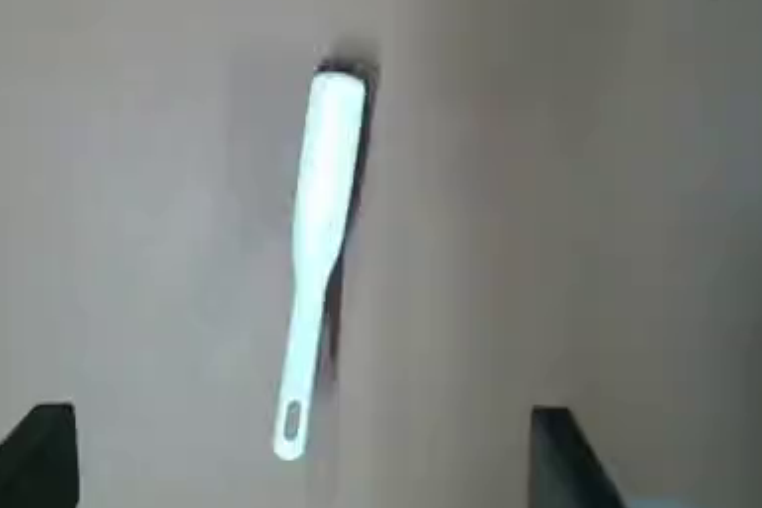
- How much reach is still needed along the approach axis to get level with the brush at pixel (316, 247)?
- 40.5 centimetres.
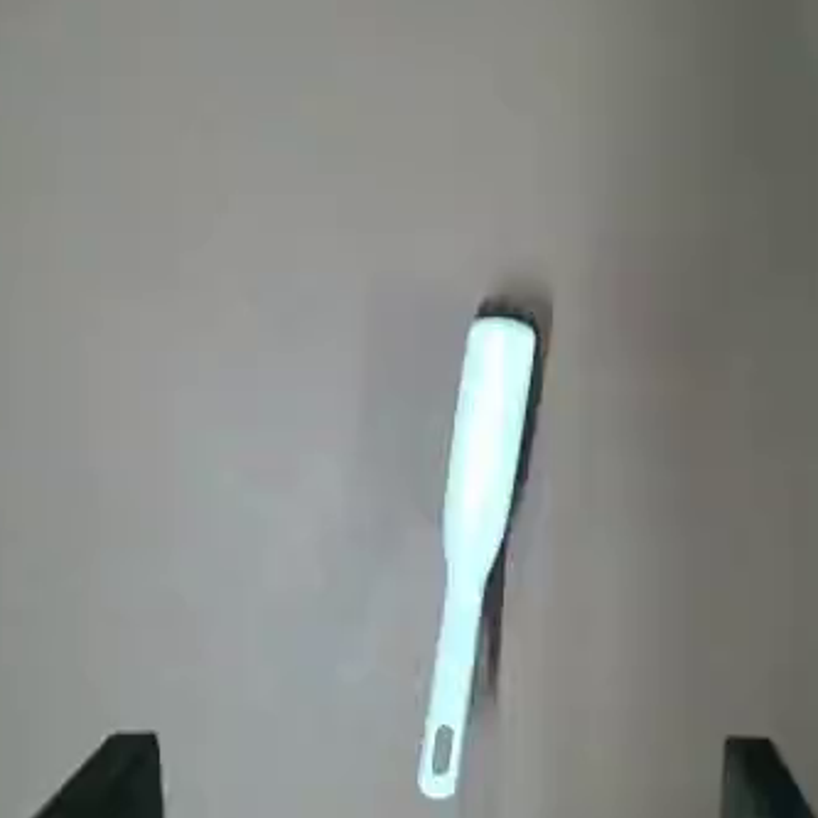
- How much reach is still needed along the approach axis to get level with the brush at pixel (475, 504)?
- 40.0 centimetres.
